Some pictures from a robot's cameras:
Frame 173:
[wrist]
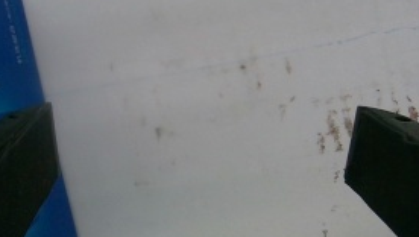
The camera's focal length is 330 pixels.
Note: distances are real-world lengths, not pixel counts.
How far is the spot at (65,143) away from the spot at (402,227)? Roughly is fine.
22 cm.
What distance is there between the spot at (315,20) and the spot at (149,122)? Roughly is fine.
14 cm.
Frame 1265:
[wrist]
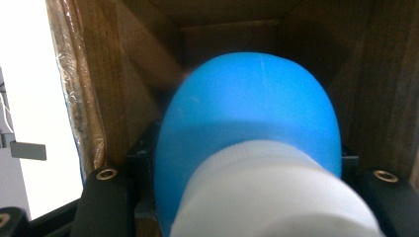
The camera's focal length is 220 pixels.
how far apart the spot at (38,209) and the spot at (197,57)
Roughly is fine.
30 cm.
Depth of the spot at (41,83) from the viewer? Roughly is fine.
25 cm.
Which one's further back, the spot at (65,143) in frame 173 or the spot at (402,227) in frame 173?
The spot at (65,143) in frame 173.
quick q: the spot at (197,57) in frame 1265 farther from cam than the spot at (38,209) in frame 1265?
No.
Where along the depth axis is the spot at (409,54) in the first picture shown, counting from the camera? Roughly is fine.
25 cm.
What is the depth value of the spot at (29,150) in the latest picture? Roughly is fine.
27 cm.
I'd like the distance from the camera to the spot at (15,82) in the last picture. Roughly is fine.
25 cm.
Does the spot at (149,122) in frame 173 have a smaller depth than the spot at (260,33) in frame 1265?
No.
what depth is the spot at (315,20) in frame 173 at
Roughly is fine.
24 cm.
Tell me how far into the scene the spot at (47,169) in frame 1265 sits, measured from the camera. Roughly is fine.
27 cm.
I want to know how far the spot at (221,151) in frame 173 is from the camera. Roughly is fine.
25 cm.
